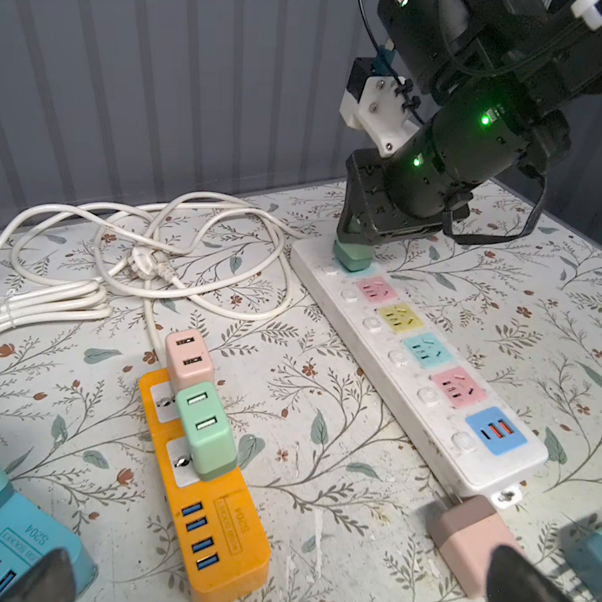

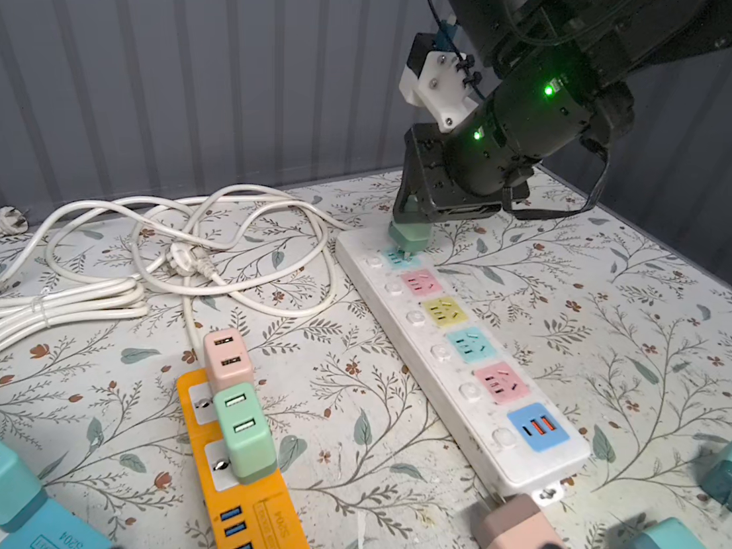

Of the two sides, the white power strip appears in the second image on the right.
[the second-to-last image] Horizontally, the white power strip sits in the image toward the right.
